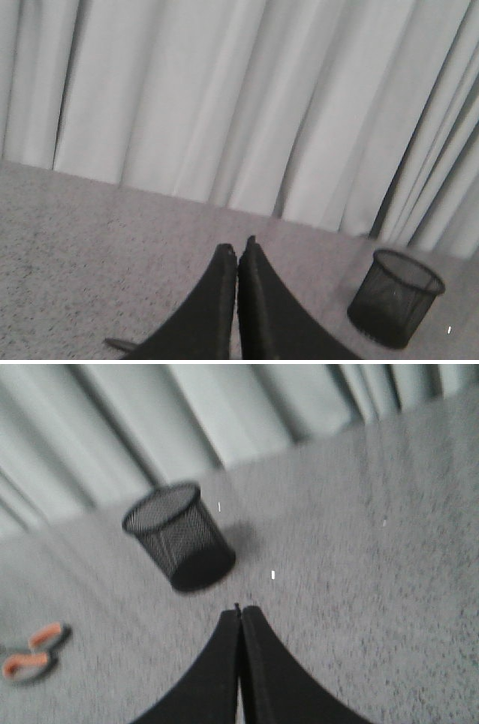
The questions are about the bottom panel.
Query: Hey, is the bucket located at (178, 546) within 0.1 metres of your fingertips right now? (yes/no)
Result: no
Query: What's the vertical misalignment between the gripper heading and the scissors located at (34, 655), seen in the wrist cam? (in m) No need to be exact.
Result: down by 0.21 metres
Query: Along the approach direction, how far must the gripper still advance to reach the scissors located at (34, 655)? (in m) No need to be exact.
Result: 0.25 metres
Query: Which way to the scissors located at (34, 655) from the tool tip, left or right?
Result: left
